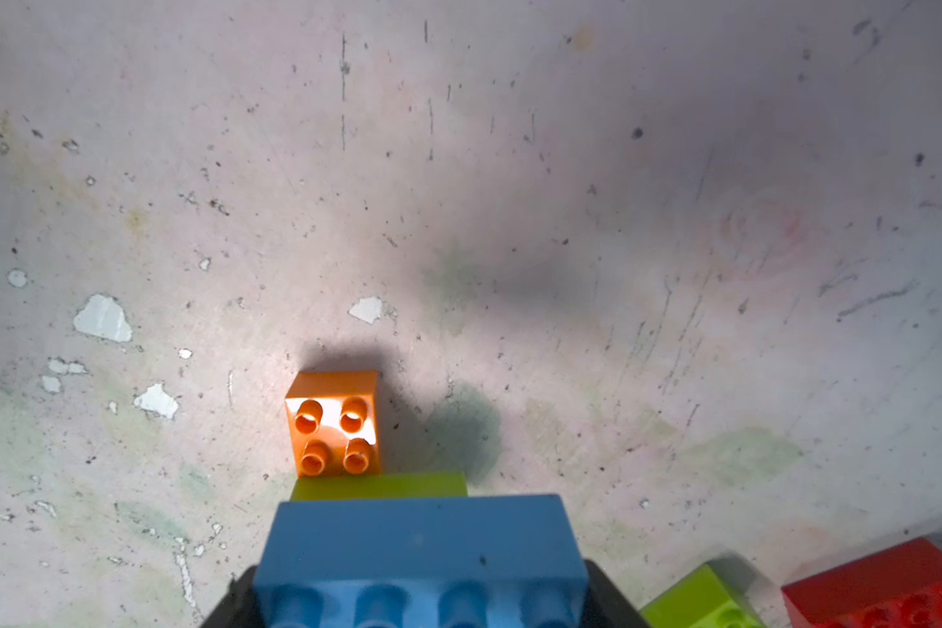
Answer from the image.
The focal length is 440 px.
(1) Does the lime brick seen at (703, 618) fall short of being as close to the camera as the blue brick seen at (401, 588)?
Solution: Yes.
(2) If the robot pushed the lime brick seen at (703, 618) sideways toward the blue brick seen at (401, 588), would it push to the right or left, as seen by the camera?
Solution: Left.
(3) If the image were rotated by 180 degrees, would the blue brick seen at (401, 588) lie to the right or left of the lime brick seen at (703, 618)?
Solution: Right.
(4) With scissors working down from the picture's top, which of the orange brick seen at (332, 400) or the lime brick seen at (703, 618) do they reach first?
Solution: The orange brick.
